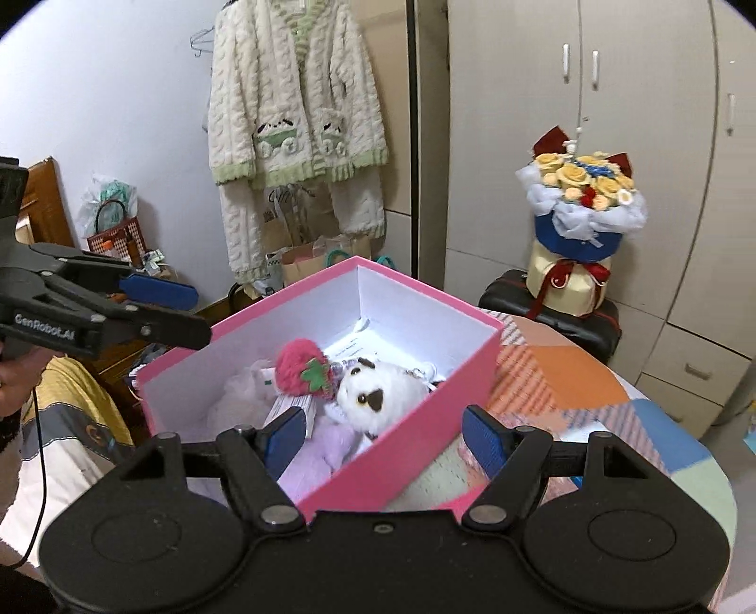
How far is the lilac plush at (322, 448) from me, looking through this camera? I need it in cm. roughly 29.4 centimeters
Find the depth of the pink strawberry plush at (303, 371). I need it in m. roughly 0.311 meters
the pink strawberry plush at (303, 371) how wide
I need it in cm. roughly 5.4 centimeters
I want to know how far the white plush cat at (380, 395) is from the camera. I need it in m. roughly 0.297 meters
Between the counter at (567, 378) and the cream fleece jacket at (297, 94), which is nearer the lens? the counter
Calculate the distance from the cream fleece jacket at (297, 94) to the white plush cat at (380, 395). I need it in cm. roughly 90.0 centimeters
